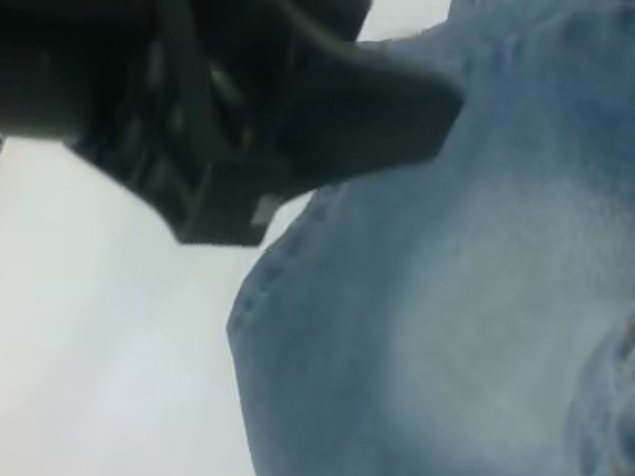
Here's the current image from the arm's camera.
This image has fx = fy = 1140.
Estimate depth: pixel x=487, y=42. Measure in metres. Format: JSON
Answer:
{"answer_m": 0.397}
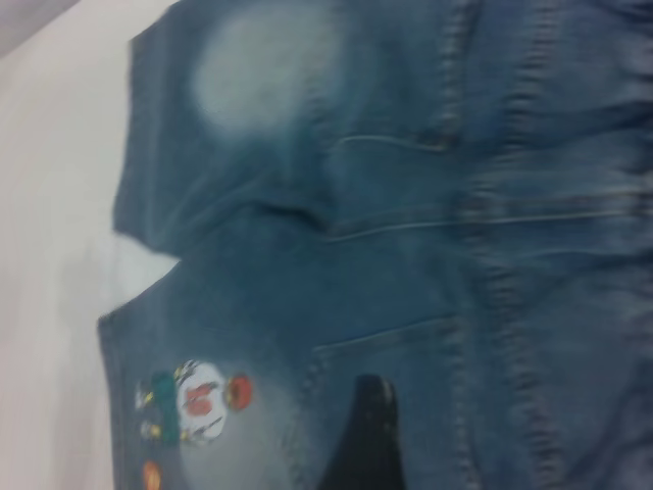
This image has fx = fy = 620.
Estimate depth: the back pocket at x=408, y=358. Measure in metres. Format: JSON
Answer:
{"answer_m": 0.347}
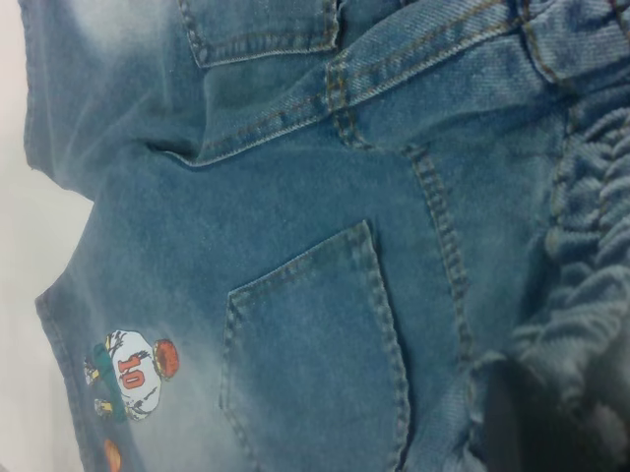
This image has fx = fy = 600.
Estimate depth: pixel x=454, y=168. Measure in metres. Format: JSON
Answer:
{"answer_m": 0.242}
